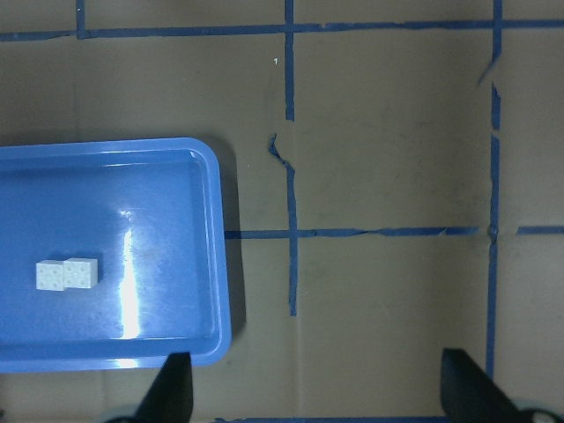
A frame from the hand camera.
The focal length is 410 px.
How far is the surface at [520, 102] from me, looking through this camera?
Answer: Somewhere near 469 mm.
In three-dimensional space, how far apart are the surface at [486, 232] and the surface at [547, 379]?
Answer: Around 201 mm, point to point.
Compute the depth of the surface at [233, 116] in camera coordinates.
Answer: Around 480 mm.
